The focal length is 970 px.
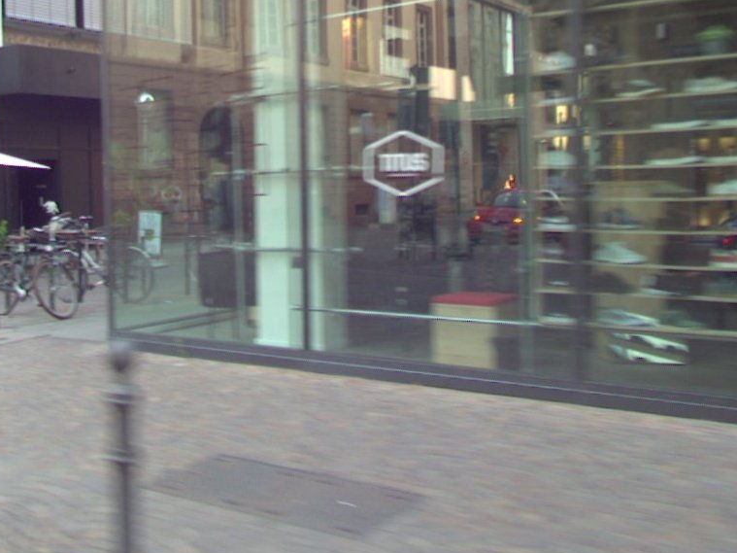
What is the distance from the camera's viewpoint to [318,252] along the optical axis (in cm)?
761

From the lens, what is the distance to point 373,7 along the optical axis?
6937 mm

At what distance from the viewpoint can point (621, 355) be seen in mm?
6476

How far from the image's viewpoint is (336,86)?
7.55 meters

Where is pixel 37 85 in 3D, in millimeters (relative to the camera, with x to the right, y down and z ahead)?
(-7148, -4016, 20008)

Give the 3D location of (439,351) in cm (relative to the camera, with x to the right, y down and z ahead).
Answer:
(50, 53, 752)

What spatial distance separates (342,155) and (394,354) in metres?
1.63

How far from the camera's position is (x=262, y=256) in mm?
8098

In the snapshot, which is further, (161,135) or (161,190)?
(161,135)

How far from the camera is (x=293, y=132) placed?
789 cm

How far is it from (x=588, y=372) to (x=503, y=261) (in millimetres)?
4209

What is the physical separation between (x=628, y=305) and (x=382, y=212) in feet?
9.13

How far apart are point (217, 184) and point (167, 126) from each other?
59.3ft

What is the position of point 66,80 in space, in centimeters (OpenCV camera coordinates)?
(-671, -426, 2076)

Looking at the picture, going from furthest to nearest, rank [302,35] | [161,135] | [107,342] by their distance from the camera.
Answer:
[161,135] > [107,342] > [302,35]

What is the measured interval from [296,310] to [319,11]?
2316 millimetres

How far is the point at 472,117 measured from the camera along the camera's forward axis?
11.4 m

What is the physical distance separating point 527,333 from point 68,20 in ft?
60.7

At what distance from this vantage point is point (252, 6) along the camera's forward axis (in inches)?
307

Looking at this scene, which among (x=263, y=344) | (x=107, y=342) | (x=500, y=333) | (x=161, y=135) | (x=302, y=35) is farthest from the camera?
(x=161, y=135)

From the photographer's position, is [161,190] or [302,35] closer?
[302,35]

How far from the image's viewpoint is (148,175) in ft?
68.6
